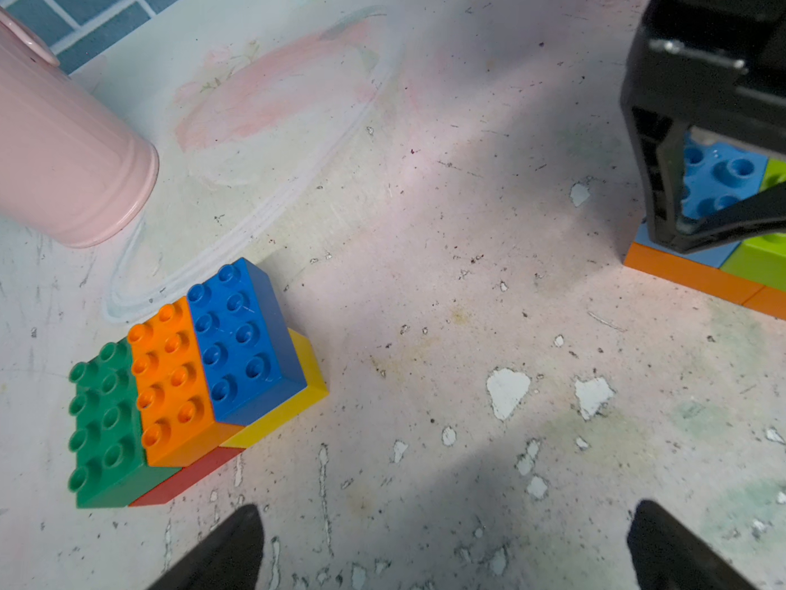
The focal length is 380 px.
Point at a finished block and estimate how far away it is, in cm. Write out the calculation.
Position in the image: (254, 376)
Edge pixels: (216, 273), (266, 414)
Apparent size = √((266 − 216)² + (414 − 273)²) = 150 px
Physical size ≈ 6.3 cm
Distance = focal length × physical size ÷ apparent size = 380 × 6.3 ÷ 150 = 16.0 cm
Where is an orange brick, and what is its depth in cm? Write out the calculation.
Position in the image: (184, 434)
Edge pixels: (142, 324), (200, 457)
Apparent size = √((200 − 142)² + (457 − 324)²) = 145 px
Physical size ≈ 6.3 cm
Distance = focal length × physical size ÷ apparent size = 380 × 6.3 ÷ 145 = 16.5 cm
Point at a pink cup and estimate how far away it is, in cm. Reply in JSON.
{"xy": [23, 144], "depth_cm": 21.0}
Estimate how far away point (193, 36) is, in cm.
33.3
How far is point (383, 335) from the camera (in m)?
0.188
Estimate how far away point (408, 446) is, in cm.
16.7
